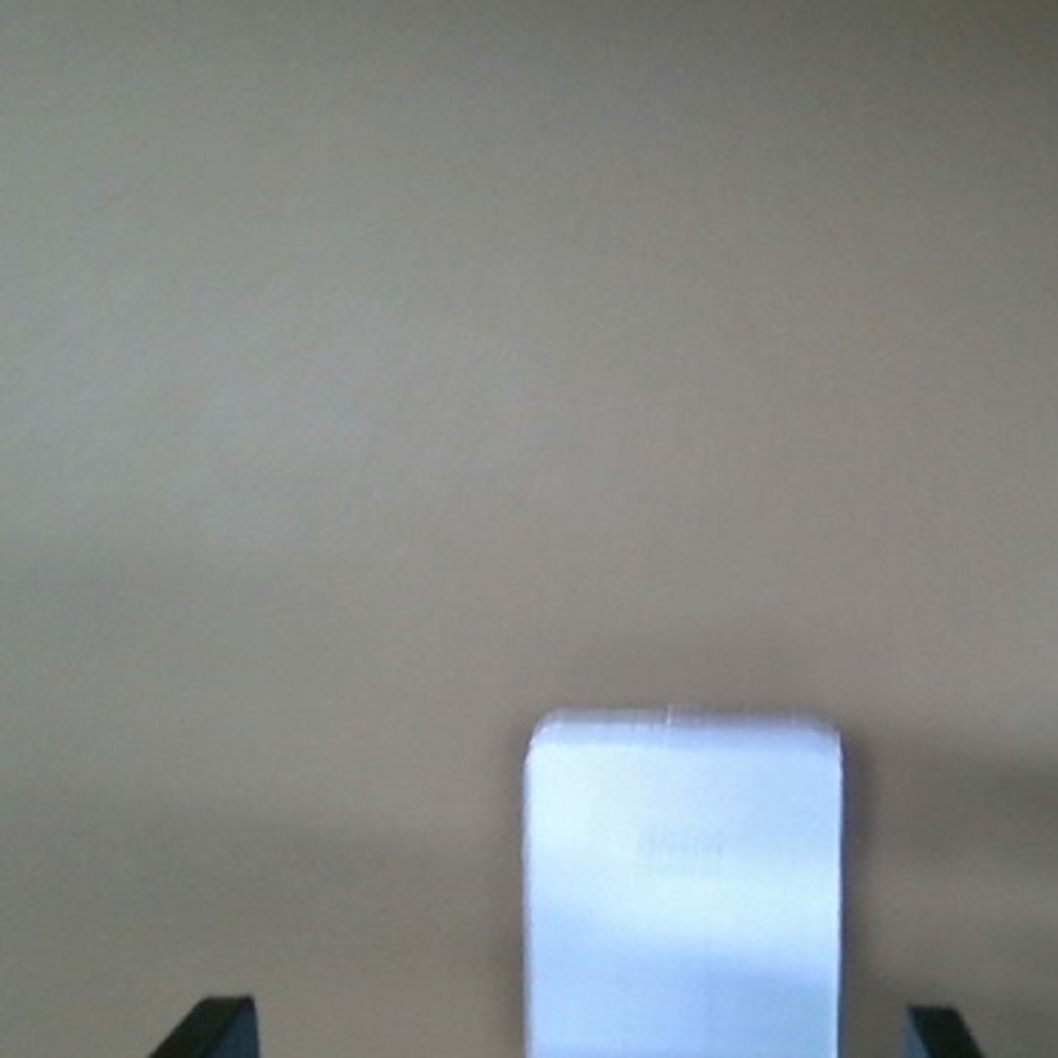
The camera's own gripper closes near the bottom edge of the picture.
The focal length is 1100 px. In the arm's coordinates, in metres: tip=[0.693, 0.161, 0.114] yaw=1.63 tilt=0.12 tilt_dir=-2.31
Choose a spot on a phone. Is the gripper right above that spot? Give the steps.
Phone: at (683, 912)
Going straight down, the gripper lands at: (651, 865)
Offset right in the image ~ 0.008 m
Offset up in the image ~ -0.012 m
Image right, in the arm's axes = (cos(yaw), sin(yaw)) = (cos(1.63), sin(1.63)) = (-0.059, 0.998)
Image up, in the arm's axes = (-sin(yaw), cos(yaw)) = (-0.998, -0.059)
Move = offset right * image right + offset up * image up = 0.008 * (-0.059, 0.998) + (-0.012) * (-0.998, -0.059) = (0.012, 0.009) m
Goal = tip + move = (0.693, 0.161) + (0.012, 0.009) = (0.705, 0.170) m
Distance to move = sqrt(0.012**2 + 0.009**2) = 0.015 m
Lined up (within 0.02 m)? 0.015 < 0.02, so yes
